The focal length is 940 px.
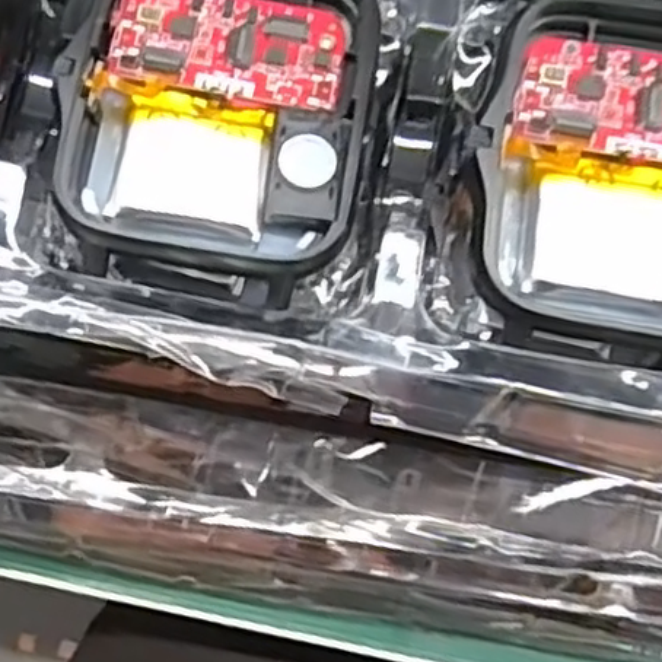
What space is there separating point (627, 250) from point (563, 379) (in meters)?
0.022

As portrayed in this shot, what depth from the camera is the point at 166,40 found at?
0.120m

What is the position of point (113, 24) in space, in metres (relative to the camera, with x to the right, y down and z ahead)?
(-0.029, -0.040, 0.119)

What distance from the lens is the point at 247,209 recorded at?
0.383 ft

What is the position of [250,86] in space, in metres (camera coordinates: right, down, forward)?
(-0.011, -0.032, 0.121)

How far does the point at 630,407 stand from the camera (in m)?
0.112

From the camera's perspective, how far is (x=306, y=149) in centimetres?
11.7

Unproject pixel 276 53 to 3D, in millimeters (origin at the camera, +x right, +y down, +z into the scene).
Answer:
(-7, -37, 122)

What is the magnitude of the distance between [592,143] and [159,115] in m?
0.055

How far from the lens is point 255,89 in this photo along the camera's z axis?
120mm

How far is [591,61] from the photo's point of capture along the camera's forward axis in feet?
0.409

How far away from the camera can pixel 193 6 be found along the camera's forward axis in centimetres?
12.2

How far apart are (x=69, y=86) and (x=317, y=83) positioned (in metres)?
0.032

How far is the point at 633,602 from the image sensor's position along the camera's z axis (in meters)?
0.179

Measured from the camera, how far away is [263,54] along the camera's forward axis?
12.1cm

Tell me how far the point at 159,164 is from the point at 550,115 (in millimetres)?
50
